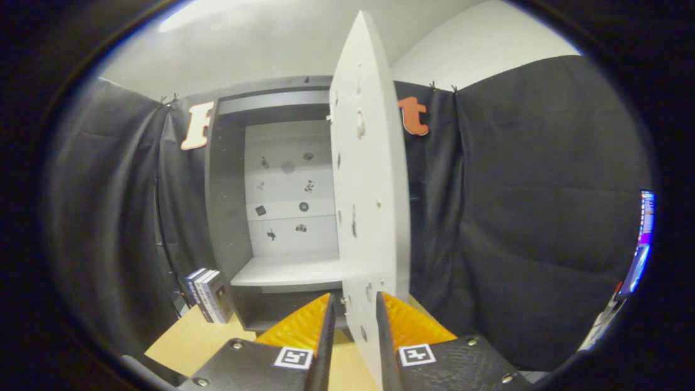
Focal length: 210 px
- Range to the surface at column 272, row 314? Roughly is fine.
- 58 centimetres
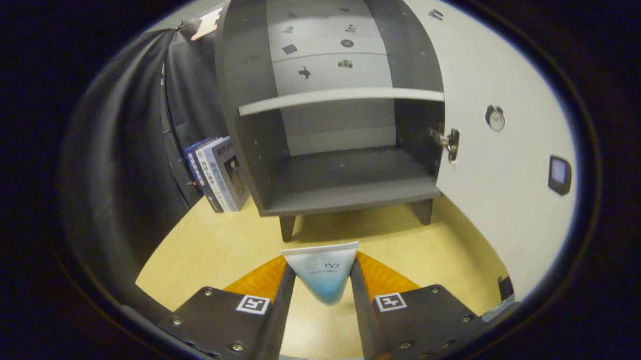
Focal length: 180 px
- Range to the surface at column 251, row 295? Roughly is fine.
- 7 centimetres
